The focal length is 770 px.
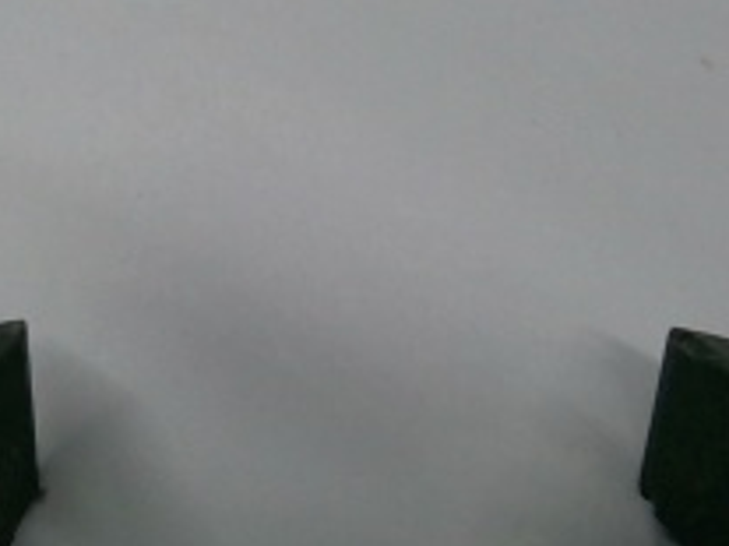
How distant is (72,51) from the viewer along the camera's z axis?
0.441 ft

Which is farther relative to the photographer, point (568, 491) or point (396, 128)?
point (396, 128)

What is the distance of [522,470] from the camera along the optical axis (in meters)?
0.104

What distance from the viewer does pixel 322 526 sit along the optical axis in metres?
0.097

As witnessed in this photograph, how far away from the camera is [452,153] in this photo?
0.431 feet

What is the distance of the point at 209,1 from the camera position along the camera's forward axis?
144mm

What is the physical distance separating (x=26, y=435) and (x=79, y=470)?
0.052ft

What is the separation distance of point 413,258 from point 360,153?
0.022m

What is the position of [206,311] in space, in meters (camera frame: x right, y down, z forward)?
(-0.023, 0.006, 0.110)

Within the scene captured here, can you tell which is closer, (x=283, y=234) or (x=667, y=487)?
(x=667, y=487)

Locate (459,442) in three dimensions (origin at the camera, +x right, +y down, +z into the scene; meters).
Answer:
(0.013, 0.023, 0.105)

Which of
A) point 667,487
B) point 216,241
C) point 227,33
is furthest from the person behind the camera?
point 227,33

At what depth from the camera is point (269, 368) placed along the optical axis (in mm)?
107

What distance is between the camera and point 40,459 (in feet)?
0.316

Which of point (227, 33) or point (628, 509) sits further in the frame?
point (227, 33)

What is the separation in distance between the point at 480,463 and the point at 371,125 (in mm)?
60

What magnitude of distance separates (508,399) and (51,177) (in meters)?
0.079

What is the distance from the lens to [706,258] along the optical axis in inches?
4.96

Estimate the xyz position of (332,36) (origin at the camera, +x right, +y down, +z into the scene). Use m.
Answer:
(-0.006, -0.043, 0.143)

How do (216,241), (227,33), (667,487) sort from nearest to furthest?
1. (667,487)
2. (216,241)
3. (227,33)

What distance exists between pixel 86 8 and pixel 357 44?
0.051m

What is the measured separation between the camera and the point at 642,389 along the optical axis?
113mm

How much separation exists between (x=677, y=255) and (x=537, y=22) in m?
0.053
